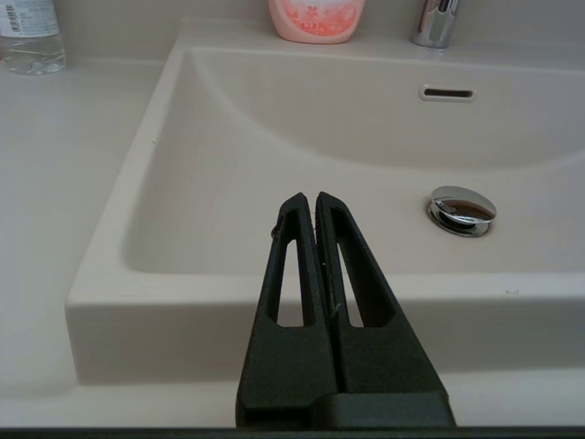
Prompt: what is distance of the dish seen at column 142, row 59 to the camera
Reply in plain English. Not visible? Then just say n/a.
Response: n/a

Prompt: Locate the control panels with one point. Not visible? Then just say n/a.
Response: n/a

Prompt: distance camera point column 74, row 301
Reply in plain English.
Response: 13.5 cm, roughly.

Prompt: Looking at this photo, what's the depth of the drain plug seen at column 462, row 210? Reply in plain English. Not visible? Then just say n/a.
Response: It's about 40.6 cm away.

